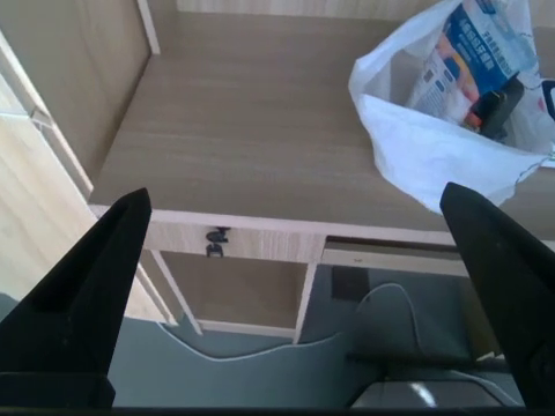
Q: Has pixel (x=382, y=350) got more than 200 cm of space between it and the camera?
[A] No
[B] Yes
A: A
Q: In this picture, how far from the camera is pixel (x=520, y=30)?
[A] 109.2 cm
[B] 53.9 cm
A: B
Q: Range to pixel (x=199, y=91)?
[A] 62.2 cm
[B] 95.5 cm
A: A
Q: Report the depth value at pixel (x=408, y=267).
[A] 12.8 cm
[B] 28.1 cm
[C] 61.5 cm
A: C
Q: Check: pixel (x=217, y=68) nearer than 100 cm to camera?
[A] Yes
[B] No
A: A
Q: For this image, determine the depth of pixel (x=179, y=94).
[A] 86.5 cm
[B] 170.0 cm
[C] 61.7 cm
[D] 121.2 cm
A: C
